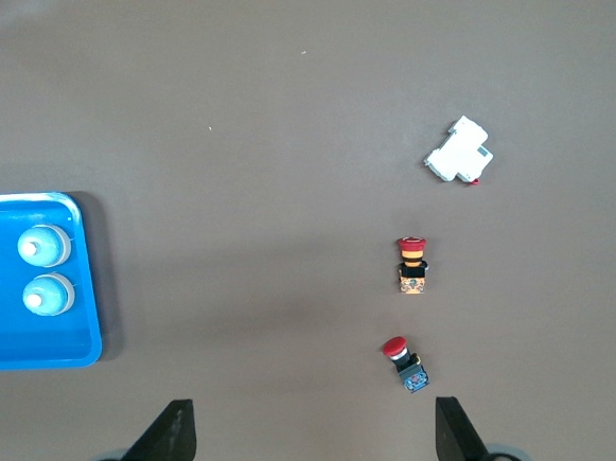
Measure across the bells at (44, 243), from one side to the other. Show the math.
Actual span ≈ 6.0 cm
Opposite edges: (44, 225), (44, 266)
Span in pixels = 266 - 225 = 41 px
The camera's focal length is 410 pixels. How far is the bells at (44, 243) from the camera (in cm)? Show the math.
Depth = focal length × actual span / span in pixels = 410 × 6.0 / 41 = 60.0 cm
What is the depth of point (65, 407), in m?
0.663
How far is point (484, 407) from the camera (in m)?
0.632
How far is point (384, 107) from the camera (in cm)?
56.3
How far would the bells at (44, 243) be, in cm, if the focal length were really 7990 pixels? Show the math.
Depth = focal length × actual span / span in pixels = 7990 × 6.0 / 41 = 1169.3 cm
